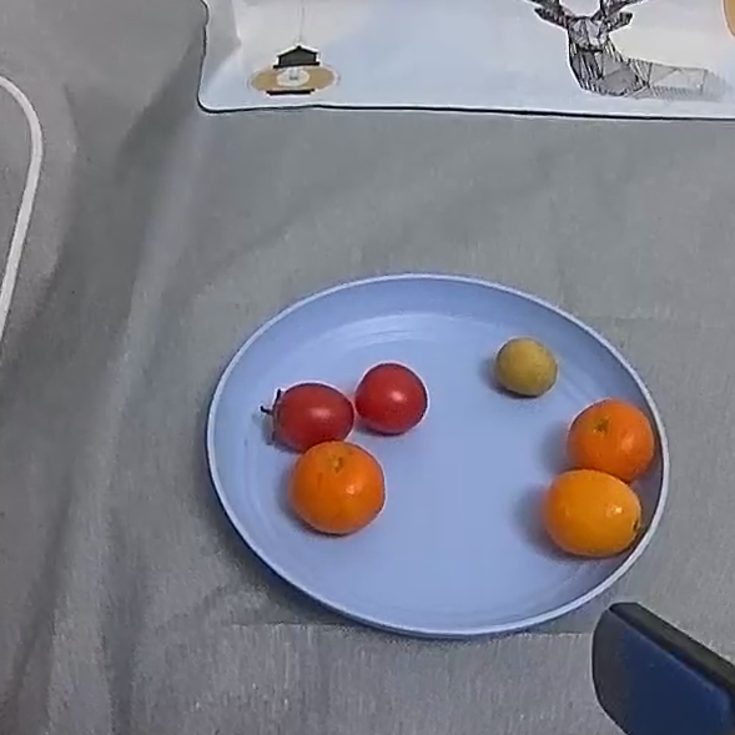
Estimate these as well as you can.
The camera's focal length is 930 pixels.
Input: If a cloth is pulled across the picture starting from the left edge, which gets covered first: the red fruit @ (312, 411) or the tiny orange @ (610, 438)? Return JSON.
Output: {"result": "the red fruit"}
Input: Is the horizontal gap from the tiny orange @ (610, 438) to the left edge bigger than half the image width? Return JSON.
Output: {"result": "yes"}
